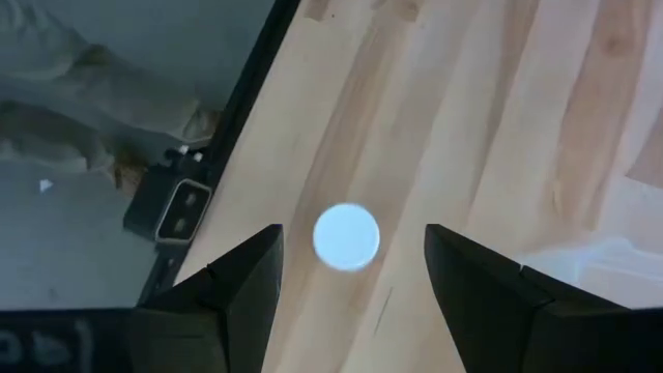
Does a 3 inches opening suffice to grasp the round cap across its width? yes
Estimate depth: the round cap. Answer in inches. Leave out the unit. 7.2
